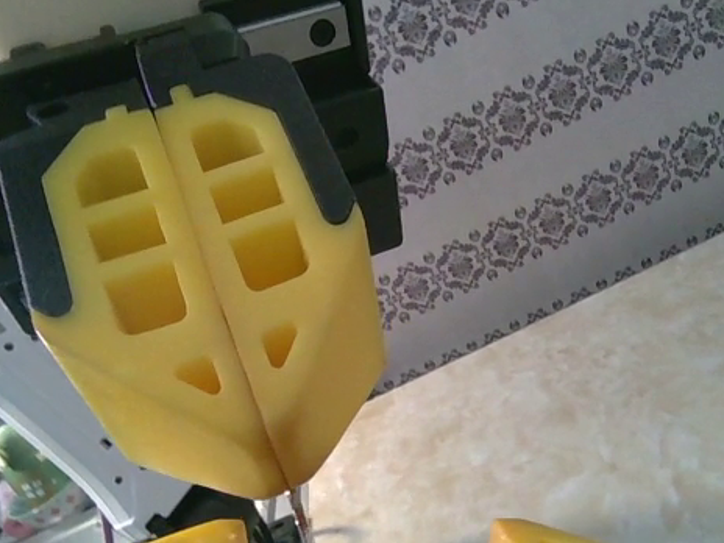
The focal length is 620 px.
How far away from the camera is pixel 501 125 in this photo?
2.269ft

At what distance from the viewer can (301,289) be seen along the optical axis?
0.089 metres

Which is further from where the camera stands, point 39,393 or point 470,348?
point 470,348

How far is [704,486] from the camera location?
418 mm

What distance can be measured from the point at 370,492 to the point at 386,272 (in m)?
0.270

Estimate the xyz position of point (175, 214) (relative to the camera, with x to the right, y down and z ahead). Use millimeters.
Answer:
(-29, -9, 95)

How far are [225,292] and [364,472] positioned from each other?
0.557 metres

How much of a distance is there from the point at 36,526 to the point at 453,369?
0.589 meters

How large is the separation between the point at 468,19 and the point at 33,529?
2.715ft

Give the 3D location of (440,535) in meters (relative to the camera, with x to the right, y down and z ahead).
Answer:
(0.065, 0.218, 0.491)

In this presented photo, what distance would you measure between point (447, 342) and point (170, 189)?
0.705m

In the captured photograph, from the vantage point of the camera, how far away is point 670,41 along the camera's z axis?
67.3 centimetres

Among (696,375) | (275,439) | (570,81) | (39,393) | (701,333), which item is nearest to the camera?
(275,439)

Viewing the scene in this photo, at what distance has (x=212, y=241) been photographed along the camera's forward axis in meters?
0.093

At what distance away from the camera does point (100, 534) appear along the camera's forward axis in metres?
0.738

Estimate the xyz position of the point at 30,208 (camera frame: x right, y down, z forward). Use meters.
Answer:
(-0.052, -0.010, 0.096)

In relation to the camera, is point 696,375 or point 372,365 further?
point 696,375

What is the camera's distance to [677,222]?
2.447 feet

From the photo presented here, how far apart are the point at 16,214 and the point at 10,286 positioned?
0.193 feet

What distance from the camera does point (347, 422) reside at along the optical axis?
0.098 m

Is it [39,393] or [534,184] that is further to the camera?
[534,184]

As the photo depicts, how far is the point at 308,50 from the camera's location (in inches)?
5.59

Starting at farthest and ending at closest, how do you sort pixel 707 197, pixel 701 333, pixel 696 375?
pixel 707 197 > pixel 701 333 > pixel 696 375
